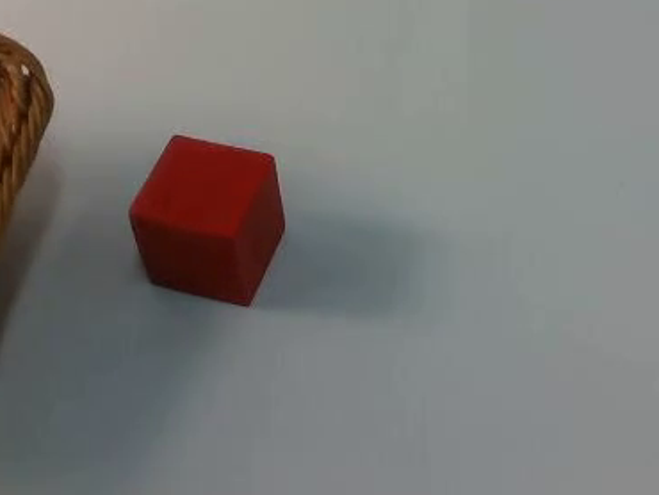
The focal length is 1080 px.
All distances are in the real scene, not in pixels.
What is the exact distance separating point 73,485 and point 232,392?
0.07 metres

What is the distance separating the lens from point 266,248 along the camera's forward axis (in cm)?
49.3

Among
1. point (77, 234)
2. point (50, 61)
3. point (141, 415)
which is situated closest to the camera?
point (141, 415)

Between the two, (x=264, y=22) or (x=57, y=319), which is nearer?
(x=57, y=319)

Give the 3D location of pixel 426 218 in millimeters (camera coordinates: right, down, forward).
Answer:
(46, -14, 513)

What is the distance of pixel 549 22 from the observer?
0.59 m

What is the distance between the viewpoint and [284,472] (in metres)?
0.44

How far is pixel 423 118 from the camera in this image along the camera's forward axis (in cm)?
55.5

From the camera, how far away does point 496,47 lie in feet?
1.92

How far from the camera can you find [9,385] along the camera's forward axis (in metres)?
0.47

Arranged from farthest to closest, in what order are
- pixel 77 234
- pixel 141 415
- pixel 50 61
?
pixel 50 61 → pixel 77 234 → pixel 141 415

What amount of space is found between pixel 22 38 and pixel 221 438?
29.6 cm

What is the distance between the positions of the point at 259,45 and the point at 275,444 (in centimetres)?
25.0

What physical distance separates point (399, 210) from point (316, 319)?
0.239 ft

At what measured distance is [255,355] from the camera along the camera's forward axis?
47.2 cm

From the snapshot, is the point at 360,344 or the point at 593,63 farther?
the point at 593,63

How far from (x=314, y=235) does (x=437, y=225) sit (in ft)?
0.19

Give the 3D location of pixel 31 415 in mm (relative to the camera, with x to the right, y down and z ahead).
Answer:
(-125, 71, 462)

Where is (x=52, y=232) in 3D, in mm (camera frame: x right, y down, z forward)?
(-134, -7, 527)

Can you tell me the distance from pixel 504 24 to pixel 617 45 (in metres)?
0.06

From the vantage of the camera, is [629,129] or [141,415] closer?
[141,415]

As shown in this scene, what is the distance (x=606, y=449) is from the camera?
0.43 meters

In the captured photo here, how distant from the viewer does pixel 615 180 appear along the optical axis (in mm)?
517
